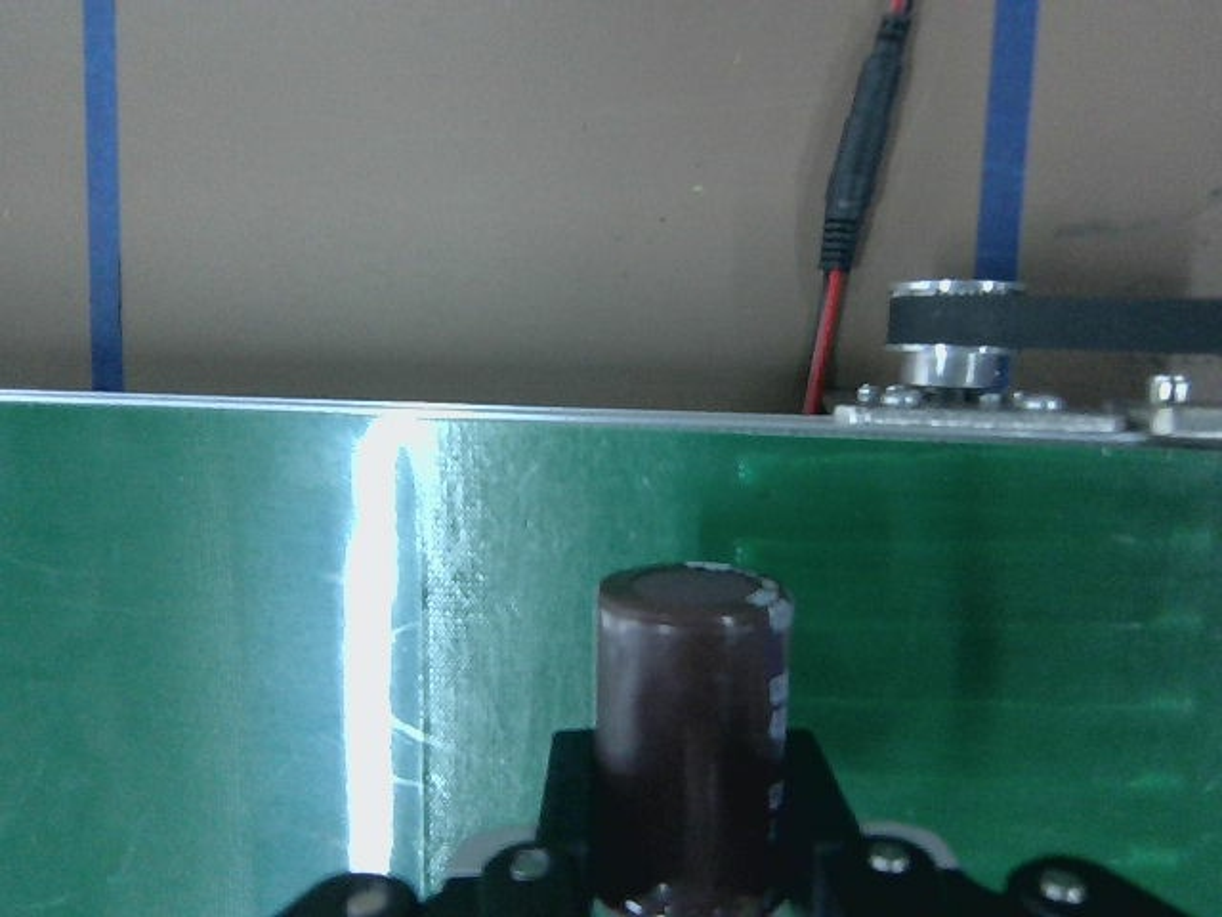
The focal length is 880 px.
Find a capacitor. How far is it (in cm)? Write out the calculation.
Pixel: (694, 635)
Endpoints: (596, 737), (783, 742)
Apparent size = sqrt((783 - 596)^2 + (742 - 737)^2) = 187 px
Real size ≈ 2.8 cm
Distance from the camera = focal length * real size / apparent size = 880 * 2.8 / 187 = 13.2 cm
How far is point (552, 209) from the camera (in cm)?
23.1
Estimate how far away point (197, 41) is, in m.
0.242
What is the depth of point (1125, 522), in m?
0.156
